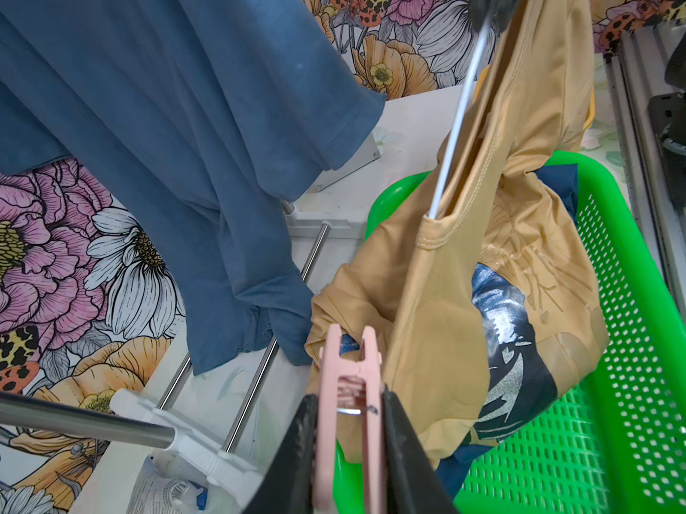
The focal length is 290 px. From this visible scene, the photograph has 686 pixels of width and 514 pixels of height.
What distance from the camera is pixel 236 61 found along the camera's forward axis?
190 millimetres

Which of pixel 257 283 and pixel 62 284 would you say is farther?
pixel 62 284

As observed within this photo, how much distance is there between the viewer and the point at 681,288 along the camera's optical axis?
0.29 m

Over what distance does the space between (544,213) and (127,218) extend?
2.078 feet

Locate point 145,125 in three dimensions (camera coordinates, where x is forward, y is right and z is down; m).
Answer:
(0.316, -0.213, -0.133)

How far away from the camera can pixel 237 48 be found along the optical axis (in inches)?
7.23

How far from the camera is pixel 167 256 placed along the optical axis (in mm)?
505

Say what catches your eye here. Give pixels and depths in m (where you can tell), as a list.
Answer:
- white hanger (457,124)
- pale pink clothespin (351,378): 0.096 m

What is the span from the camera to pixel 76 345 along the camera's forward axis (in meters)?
0.48

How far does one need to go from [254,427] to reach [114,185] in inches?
14.67

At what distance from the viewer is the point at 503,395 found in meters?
0.25

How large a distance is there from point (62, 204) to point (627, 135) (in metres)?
0.86

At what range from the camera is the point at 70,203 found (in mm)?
461

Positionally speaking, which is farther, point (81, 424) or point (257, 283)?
point (257, 283)

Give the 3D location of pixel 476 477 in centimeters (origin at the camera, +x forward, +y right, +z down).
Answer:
(28.4, 13.2, 20.3)

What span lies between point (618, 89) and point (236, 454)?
0.80 m

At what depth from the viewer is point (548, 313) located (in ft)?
0.85

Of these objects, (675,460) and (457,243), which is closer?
(457,243)
